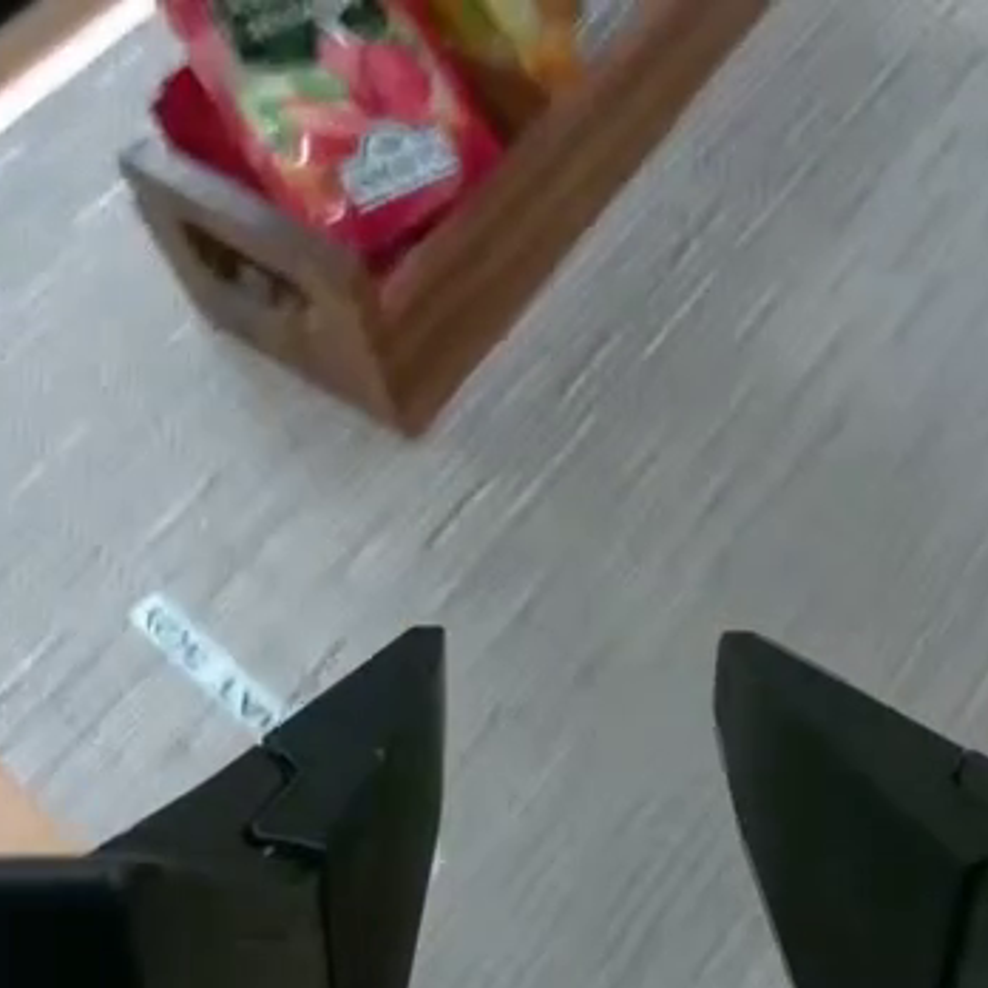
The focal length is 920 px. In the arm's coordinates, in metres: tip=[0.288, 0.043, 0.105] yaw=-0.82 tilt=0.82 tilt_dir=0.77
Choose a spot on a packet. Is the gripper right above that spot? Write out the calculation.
Packet: at (367, 140)
Spot straight below the gripper: (571, 824)
Error right in the picture ≈ -0.047 m
Error up in the picture ≈ 0.150 m
Picture right, in the arm's axes = (cos(yaw), sin(yaw)) = (cos(-0.82), sin(-0.82)) = (0.682, -0.731)
Picture up, in the arm's axes = (-sin(yaw), cos(yaw)) = (0.731, 0.682)
Move = error right × picture right + error up × picture up = -0.047 × (0.682, -0.731) + 0.150 × (0.731, 0.682) = (0.078, 0.137) m
Target = tip + move = (0.288, 0.043) + (0.078, 0.137) = (0.366, 0.180) m
Distance to move = √(0.078² + 0.137²) = 0.158 m
Lined up (within 0.02 m)? 0.158 ≥ 0.02, so no
